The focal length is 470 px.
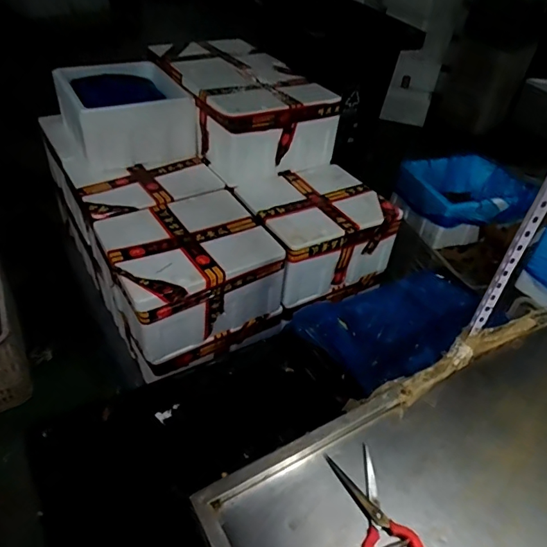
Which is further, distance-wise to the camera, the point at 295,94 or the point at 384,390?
the point at 295,94

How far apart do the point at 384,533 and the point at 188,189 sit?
123.7cm

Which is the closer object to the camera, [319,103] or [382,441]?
[382,441]

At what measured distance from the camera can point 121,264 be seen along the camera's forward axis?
4.180 feet

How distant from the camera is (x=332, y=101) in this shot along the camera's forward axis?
1650mm

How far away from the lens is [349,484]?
626 mm

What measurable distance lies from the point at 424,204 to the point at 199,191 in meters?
0.90

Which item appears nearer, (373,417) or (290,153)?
(373,417)

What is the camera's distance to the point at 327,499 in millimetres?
609

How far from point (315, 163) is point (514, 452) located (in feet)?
4.10

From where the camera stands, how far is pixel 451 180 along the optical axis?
211.0 centimetres

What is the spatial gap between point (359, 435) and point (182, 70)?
1.53m

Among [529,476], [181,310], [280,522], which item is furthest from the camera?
[181,310]

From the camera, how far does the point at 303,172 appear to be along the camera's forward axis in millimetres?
1734

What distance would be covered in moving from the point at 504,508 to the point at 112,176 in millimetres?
1472

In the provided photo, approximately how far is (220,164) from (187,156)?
0.616 feet

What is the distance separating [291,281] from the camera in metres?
1.45

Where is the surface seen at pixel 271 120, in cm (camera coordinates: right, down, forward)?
(-0.7, -49.9, 152.7)

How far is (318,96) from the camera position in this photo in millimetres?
1609

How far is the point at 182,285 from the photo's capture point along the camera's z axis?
1.21 meters

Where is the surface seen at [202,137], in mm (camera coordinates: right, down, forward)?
(-258, -497, 1708)

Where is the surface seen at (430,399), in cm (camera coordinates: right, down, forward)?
(24.5, 19.7, 73.3)

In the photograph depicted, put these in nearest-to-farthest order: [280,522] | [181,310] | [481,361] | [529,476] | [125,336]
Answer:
[280,522]
[529,476]
[481,361]
[181,310]
[125,336]
